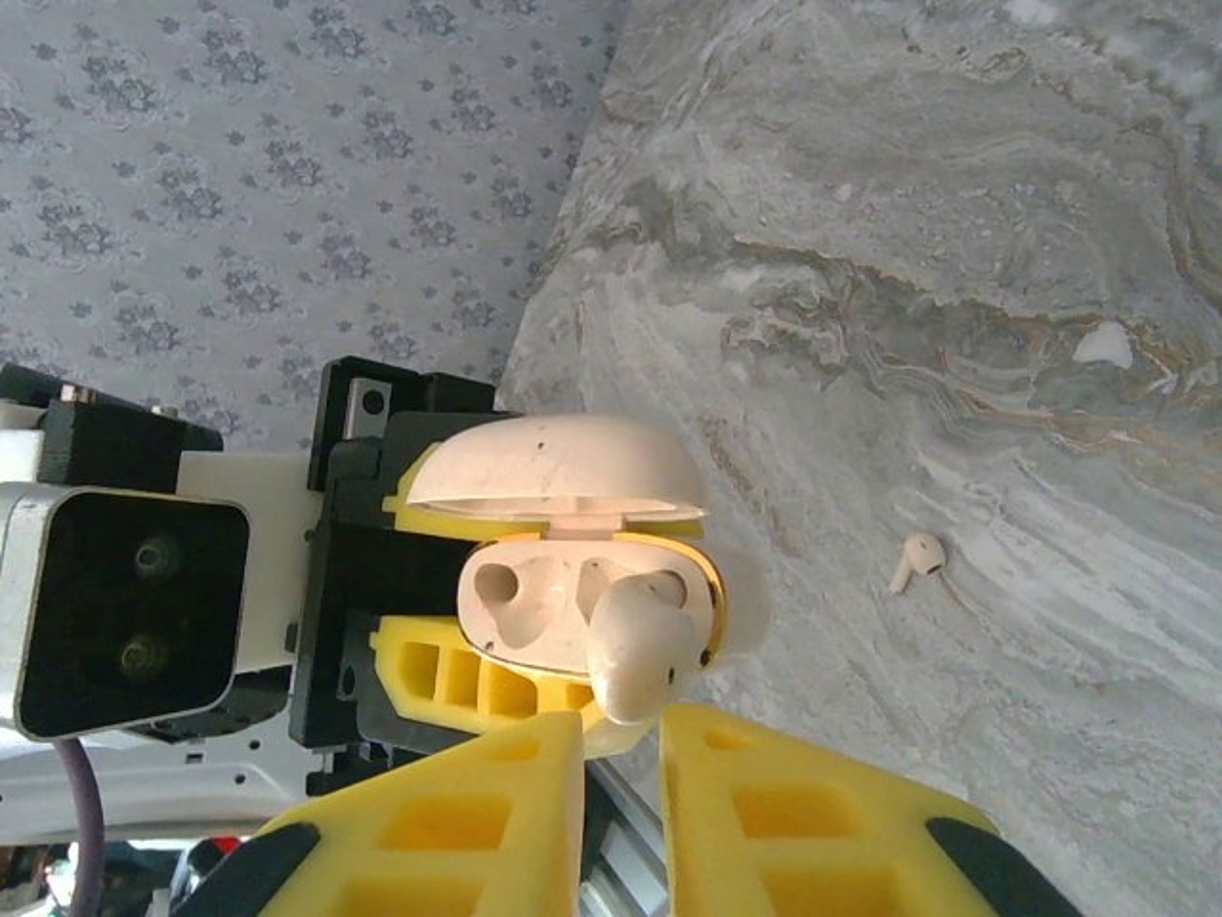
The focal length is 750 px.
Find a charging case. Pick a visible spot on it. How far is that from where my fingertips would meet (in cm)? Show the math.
Where the fingertips would meet: pixel (622, 741), depth ≈ 9.3 cm
Charging case: pixel (592, 495), depth ≈ 10.7 cm
Forward = object depth - fingertip depth = 10.7 - 9.3 = 1.4 cm
Right of the fingertips ≈ -0.4 cm
Down from the fingertips ≈ -3.0 cm
Distance = √(forward² + right² + down²) = √(1.4² + (-0.4)² + (-3.0)²) = 3.3 cm
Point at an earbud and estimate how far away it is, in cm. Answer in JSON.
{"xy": [923, 558], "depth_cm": 31.8}
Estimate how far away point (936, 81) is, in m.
0.38
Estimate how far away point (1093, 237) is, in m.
0.30
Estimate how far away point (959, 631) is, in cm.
30.3
